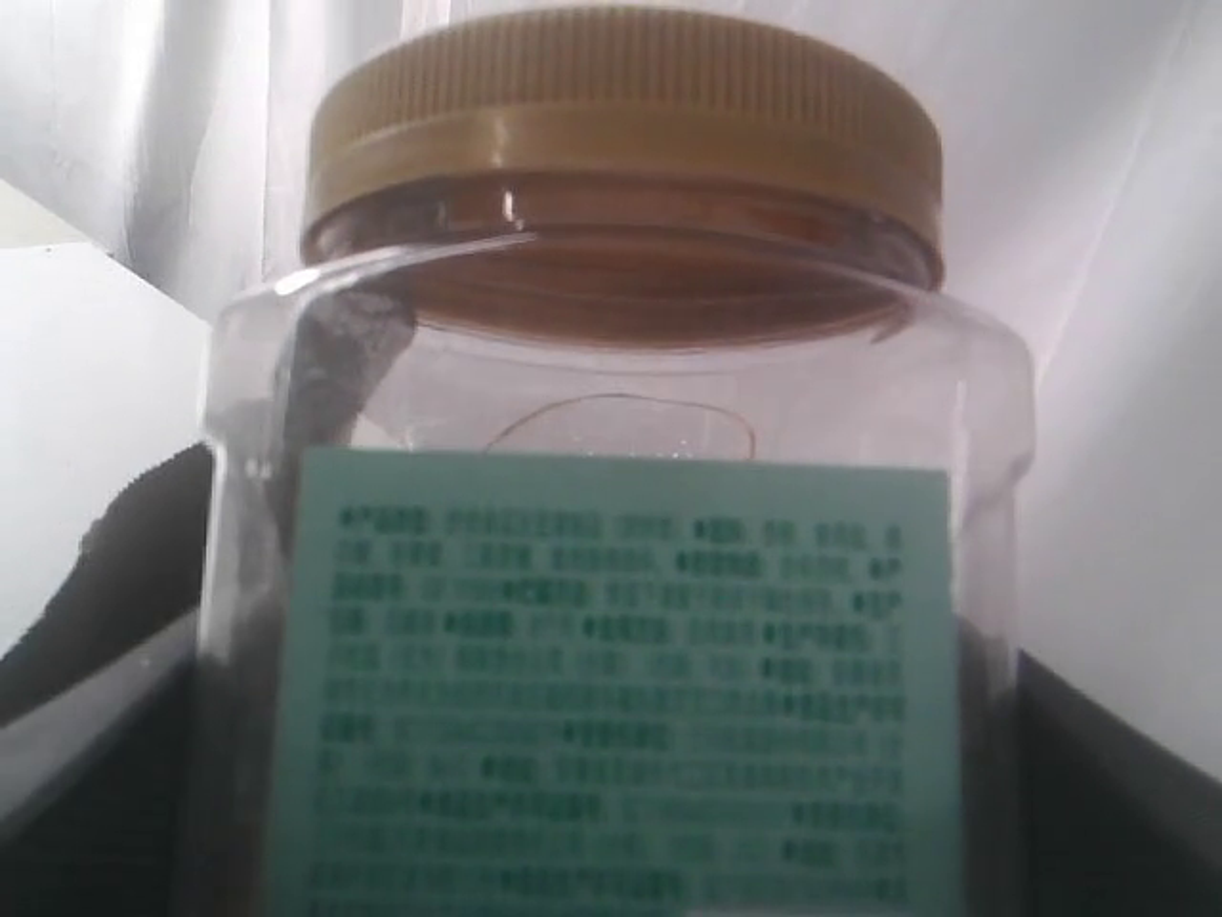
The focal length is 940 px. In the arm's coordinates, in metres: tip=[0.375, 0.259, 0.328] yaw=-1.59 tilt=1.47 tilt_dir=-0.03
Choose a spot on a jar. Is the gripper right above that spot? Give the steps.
Jar: pixel (613, 277)
Going straight down, the gripper lands at: (604, 667)
Error right in the picture ≈ -0.008 m
Error up in the picture ≈ -0.009 m, after correcting for the viewing angle (in raw pixels, the point is above the landing spot)
Picture right, in the arm's axes = (cos(yaw), sin(yaw)) = (cos(-1.59), sin(-1.59)) = (-0.019, -1.000)
Picture up, in the arm's axes = (-sin(yaw), cos(yaw)) = (1.000, -0.019)
Move = error right · picture right + error up · picture up = -0.008 · (-0.019, -1.000) + (-0.009) · (1.000, -0.019) = (-0.009, 0.008) m
New position = tip + move = (0.375, 0.259) + (-0.009, 0.008) = (0.366, 0.267) m
Length of the move = √((-0.009)² + 0.008²) = 0.012 m
Lined up (within 0.02 m)? 0.012 < 0.02, so yes
